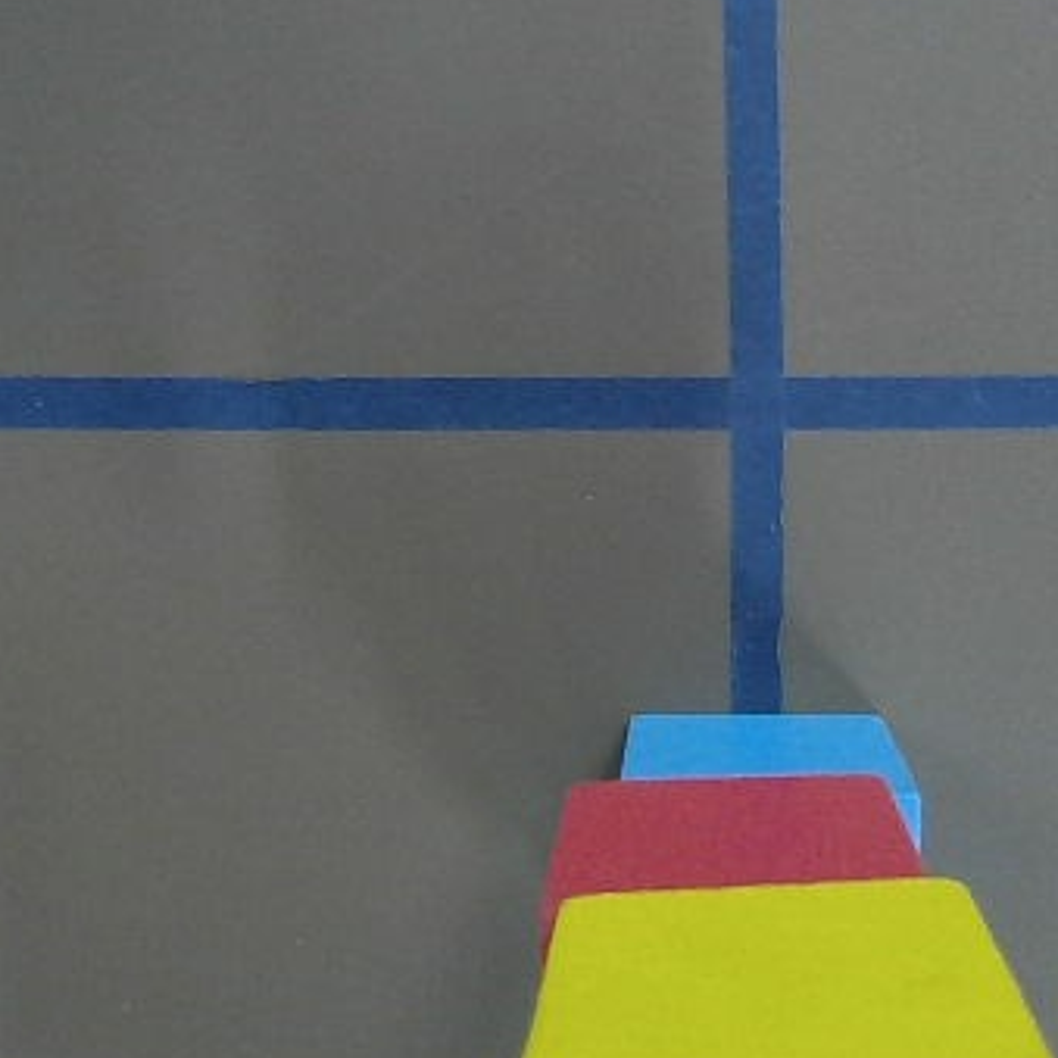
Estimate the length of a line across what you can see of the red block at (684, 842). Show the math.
Actual span ≈ 5.0 cm
Endpoints: (551, 868), (895, 802)
Apparent span = √((895 − 551)² + (868 − 802)²) = 350 px
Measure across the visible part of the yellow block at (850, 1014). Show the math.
Actual span ≈ 4.8 cm
Endpoints: (538, 1014), (1028, 1014)
Apparent span = 1028 − 538 = 490 px
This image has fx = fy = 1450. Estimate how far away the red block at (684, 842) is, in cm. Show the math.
Distance from the camera = focal length × actual span ÷ apparent span = 1450 × 5.0 ÷ 350 = 20.7 cm
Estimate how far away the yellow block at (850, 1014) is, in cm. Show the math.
Distance from the camera = focal length × actual span ÷ apparent span = 1450 × 4.8 ÷ 490 = 14.2 cm
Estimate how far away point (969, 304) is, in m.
0.272
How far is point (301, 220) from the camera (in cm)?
27.4
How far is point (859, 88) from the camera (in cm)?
27.0
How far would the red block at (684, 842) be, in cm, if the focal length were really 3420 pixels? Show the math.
Distance from the camera = focal length × actual span ÷ apparent span = 3420 × 5.0 ÷ 350 = 48.9 cm
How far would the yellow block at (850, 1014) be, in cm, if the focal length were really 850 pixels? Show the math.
Distance from the camera = focal length × actual span ÷ apparent span = 850 × 4.8 ÷ 490 = 8.3 cm
